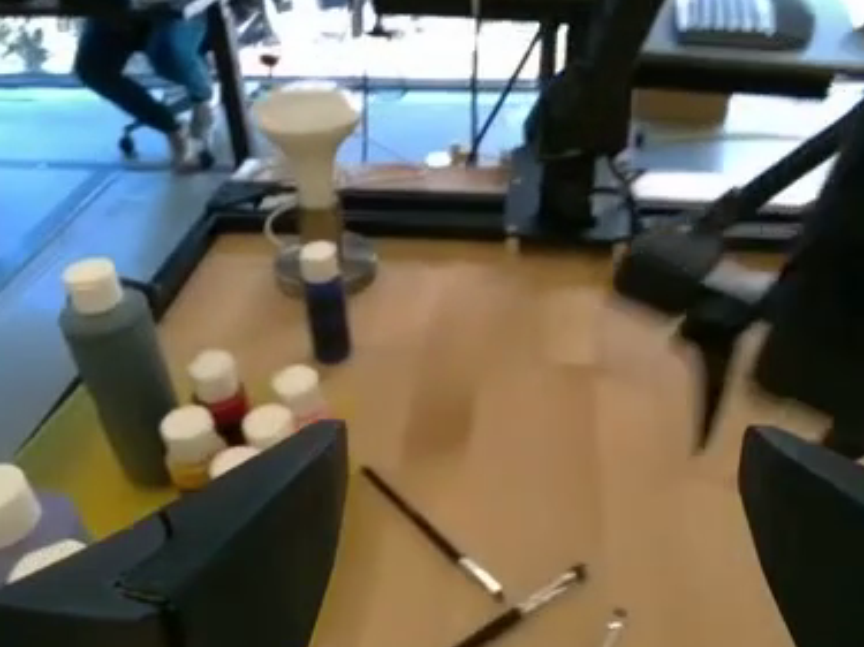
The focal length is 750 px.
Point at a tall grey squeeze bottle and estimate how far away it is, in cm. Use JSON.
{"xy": [109, 330], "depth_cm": 42.6}
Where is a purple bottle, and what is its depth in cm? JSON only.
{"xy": [12, 521], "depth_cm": 29.5}
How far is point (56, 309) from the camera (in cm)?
208.9
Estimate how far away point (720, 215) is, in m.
0.732
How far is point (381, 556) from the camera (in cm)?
46.3
